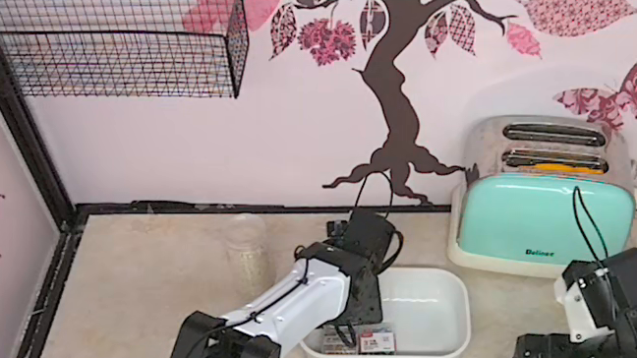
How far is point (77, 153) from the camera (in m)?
1.33
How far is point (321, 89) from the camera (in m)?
1.10
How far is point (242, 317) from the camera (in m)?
0.67
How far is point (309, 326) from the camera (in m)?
0.75
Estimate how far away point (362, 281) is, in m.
0.82
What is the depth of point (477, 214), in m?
1.07
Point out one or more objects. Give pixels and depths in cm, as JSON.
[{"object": "white plastic storage box", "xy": [429, 306], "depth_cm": 109.4}, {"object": "mint green toaster", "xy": [557, 190], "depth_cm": 101.2}, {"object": "black wire basket", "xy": [67, 21], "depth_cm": 95.6}]
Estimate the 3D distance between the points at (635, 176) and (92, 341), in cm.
89.4
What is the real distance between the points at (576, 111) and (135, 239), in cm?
76.1
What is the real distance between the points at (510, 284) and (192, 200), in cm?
57.9
